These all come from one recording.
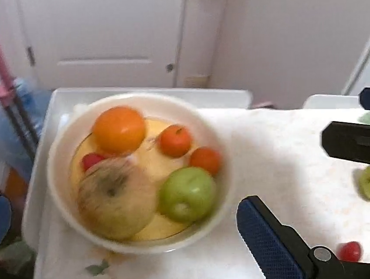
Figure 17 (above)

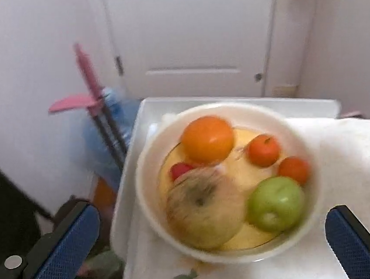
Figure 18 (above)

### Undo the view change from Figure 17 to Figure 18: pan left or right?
right

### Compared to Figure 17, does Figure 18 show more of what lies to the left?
yes

